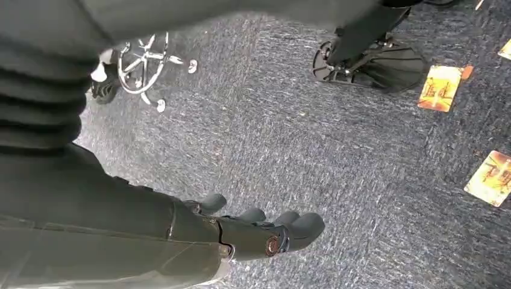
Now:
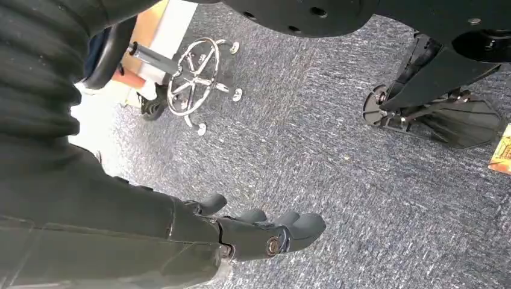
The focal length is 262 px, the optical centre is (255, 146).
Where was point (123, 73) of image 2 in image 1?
hidden
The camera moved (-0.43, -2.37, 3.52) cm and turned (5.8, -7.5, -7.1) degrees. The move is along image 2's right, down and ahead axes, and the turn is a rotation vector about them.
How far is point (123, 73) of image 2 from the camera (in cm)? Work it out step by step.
In image 1: hidden, so can't triangulate
Depth ≈ 108.4 cm
